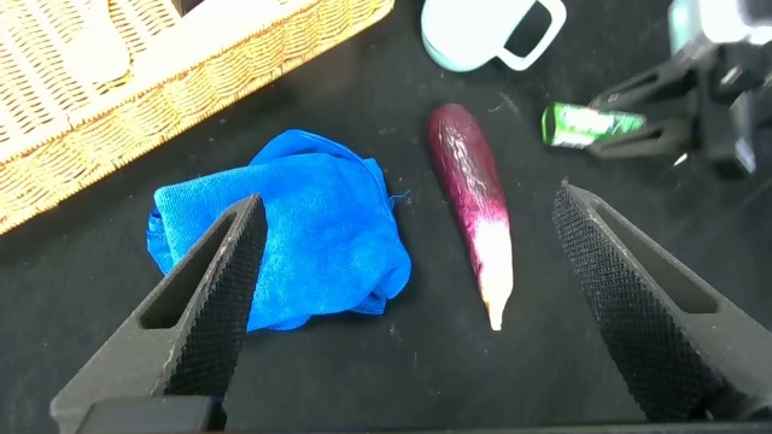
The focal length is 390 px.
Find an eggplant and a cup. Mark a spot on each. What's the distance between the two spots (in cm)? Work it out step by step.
Eggplant: pixel (460, 150), depth ≈ 28.6 cm
Cup: pixel (467, 25), depth ≈ 30.9 cm
Gap in the image plane ≈ 10.4 cm
Depth gap = 30.9 − 28.6 = 2.3 cm
Distance = √(gap in the image plane² + depth gap²) = √(10.4² + 2.3²) = 10.7 cm
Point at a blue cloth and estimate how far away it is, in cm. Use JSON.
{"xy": [335, 259], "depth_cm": 24.5}
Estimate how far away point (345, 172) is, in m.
0.277
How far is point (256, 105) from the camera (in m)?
0.311
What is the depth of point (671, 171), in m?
0.347
